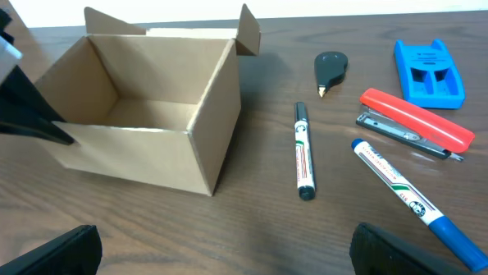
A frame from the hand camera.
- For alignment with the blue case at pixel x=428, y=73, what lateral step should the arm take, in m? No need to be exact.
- 0.24 meters to the right
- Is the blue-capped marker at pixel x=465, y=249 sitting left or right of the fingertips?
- right
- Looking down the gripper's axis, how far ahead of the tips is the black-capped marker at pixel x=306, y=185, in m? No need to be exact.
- 0.14 meters
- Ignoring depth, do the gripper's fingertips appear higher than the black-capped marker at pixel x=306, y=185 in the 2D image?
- no
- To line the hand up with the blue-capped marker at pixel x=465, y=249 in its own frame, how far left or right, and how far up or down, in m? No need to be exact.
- 0.17 meters to the right; 0.07 meters down
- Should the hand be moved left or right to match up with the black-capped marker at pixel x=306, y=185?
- right
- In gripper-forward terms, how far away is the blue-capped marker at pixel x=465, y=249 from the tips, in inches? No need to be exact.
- 3 inches
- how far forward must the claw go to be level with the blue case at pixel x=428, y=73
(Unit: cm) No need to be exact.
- 25 centimeters
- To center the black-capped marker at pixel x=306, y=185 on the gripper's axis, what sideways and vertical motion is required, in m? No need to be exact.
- 0.08 meters to the right; 0.06 meters down
